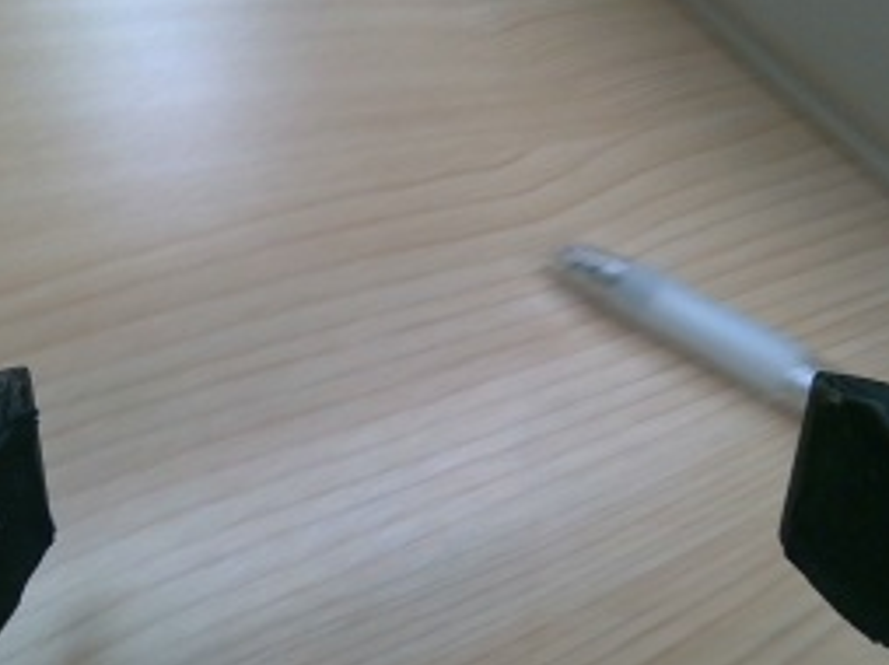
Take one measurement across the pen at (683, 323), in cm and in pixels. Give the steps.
Actual span ≈ 1.1 cm
Endpoints: (671, 346), (698, 296)
Span in the image = √((698 − 671)² + (346 − 296)²) = 57 px
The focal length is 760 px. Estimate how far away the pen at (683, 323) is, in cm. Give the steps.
Depth = focal length × actual span ÷ span in the image = 760 × 1.1 ÷ 57 = 14.7 cm
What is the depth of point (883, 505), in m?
0.075
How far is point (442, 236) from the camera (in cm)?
17.1
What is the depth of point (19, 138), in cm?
16.8
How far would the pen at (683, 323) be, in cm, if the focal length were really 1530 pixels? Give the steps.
Depth = focal length × actual span ÷ span in the image = 1530 × 1.1 ÷ 57 = 29.5 cm
